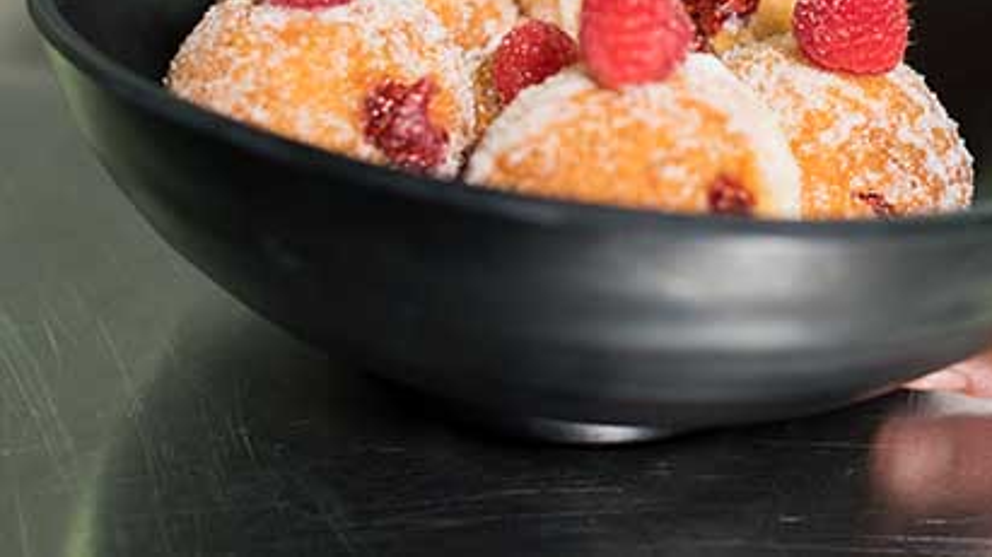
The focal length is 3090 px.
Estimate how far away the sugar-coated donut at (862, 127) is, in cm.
63.8
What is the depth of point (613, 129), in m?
0.589
